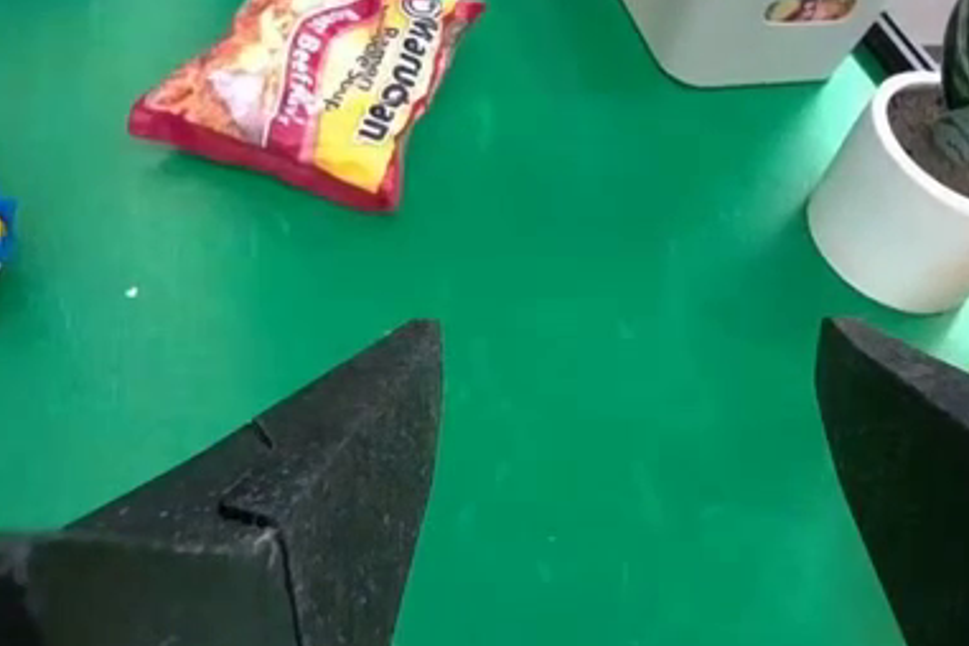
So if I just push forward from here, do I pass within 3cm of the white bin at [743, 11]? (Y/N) N.
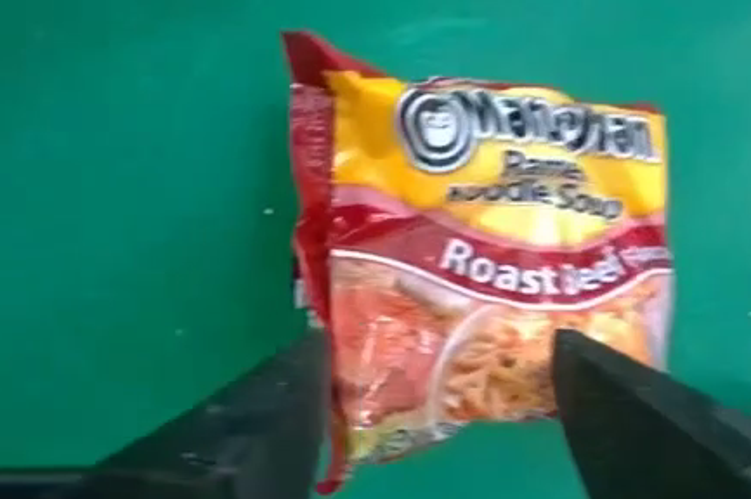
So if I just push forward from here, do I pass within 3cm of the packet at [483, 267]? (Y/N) Y.
